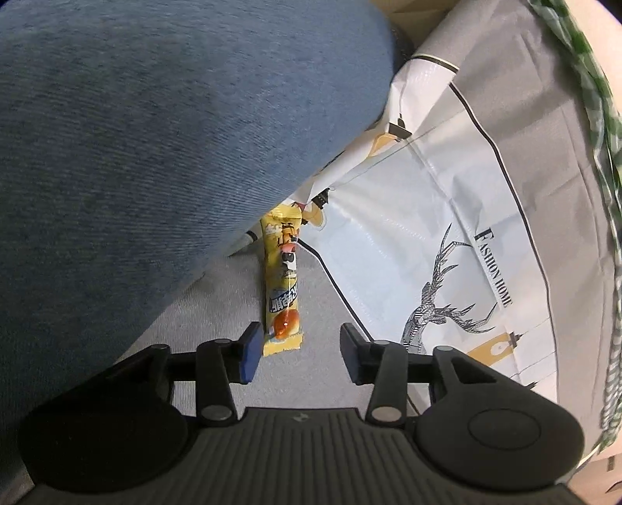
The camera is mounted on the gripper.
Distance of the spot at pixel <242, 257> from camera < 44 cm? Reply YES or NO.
YES.
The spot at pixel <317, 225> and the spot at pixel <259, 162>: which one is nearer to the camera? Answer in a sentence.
The spot at pixel <259, 162> is nearer the lens.
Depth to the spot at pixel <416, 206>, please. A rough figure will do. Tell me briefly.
Depth: 35 cm.
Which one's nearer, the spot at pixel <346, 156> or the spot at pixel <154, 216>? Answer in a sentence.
It's the spot at pixel <154, 216>.
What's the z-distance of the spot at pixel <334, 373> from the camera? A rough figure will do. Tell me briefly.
26 cm.
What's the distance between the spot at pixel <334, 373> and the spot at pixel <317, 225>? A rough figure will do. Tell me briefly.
Roughly 15 cm in a straight line.
